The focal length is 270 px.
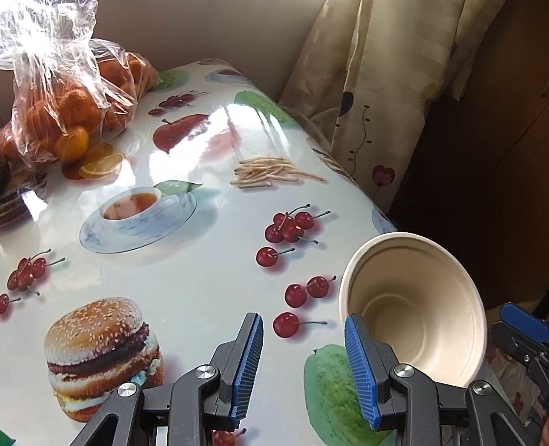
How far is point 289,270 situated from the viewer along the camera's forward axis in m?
0.211

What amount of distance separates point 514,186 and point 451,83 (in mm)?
358

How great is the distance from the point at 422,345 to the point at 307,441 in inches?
4.92

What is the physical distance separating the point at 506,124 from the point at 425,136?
0.932ft

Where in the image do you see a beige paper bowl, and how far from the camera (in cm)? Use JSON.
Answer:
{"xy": [416, 309], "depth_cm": 20.1}

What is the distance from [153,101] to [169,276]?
27.5 cm

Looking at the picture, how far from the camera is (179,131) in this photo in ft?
0.958

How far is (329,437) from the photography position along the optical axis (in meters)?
0.136

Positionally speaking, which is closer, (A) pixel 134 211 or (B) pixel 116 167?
(A) pixel 134 211

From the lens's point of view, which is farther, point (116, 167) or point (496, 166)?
point (496, 166)

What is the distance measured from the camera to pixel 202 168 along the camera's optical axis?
0.262 meters

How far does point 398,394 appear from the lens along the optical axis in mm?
63

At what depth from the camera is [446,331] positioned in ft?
0.573

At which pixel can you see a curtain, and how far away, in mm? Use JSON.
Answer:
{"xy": [381, 70], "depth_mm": 342}

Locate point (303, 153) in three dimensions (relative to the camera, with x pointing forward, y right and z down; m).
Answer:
(0.299, 0.032, -0.079)

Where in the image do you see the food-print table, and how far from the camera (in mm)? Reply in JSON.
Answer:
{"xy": [199, 273], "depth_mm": 193}

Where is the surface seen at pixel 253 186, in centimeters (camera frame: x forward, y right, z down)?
(25.8, -2.0, -3.5)

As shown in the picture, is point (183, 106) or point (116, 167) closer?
point (116, 167)

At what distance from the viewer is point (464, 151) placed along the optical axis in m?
0.649

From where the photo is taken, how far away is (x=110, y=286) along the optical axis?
0.552 ft
